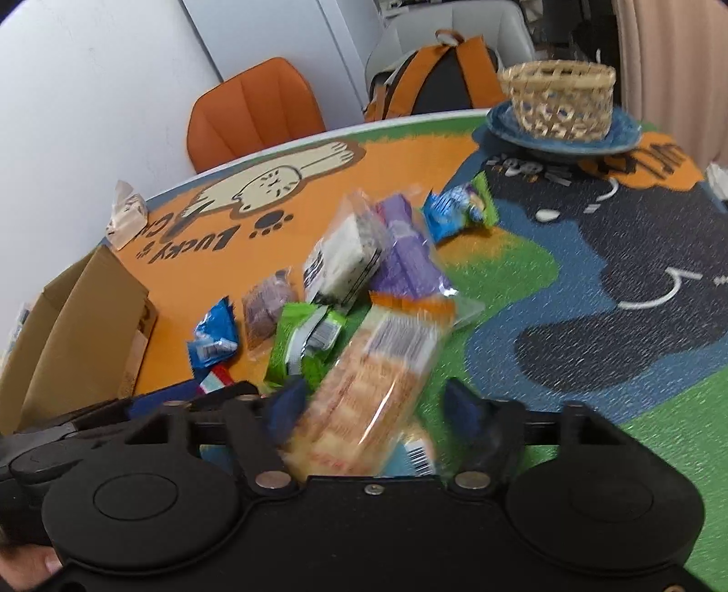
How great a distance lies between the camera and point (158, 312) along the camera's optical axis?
31.3 centimetres

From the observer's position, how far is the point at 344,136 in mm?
458

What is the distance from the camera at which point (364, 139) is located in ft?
1.382

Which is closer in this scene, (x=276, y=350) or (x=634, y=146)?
(x=276, y=350)

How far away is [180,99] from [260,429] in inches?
49.19

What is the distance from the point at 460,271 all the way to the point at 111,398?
0.937ft

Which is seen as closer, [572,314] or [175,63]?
[572,314]

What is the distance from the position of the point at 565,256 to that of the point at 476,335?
0.276 ft

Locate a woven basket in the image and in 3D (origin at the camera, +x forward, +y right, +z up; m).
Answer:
(558,98), at (0.212, 0.150, 0.164)

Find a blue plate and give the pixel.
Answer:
[563,147]

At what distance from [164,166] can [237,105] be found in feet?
1.039

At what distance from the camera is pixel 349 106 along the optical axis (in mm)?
1009

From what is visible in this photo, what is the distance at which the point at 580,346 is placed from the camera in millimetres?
155

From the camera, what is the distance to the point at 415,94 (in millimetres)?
631

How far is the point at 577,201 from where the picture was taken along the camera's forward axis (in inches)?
8.82

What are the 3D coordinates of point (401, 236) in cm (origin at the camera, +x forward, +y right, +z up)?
(20.2, 1.7, 3.9)

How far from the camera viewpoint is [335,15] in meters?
0.759

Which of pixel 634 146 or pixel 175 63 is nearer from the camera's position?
pixel 634 146

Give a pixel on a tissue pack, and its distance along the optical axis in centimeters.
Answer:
[125, 219], 51.3 centimeters

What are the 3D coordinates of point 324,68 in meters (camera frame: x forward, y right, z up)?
(0.913, -0.160, 0.750)
